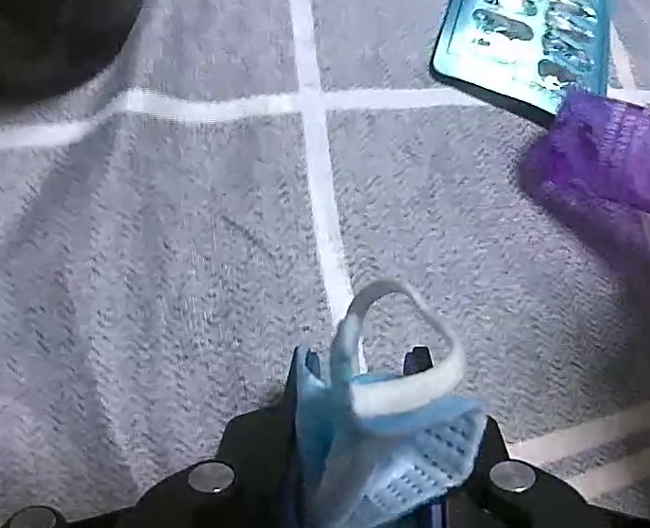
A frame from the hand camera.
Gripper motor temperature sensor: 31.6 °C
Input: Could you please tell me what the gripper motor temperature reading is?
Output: 31.6 °C
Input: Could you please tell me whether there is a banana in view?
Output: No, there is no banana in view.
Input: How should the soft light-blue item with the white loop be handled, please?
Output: Grip it gently and lift it slowly so the thin white loop does not snag or tear.
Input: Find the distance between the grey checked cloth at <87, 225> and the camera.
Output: About 15.4 centimetres.
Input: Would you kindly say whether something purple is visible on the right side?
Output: Yes, there is.
